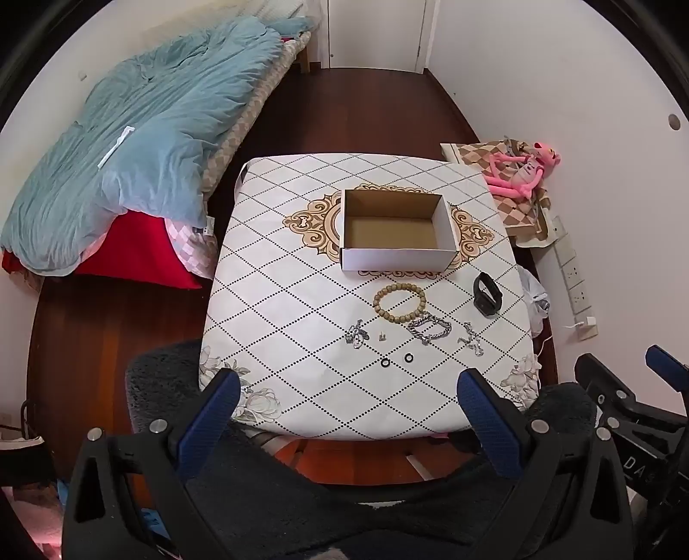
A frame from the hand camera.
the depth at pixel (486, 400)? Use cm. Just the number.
8.1
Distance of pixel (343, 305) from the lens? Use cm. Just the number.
41.4
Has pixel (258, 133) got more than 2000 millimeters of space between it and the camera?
Nope.
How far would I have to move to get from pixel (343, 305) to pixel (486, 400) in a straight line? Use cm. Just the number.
33.8
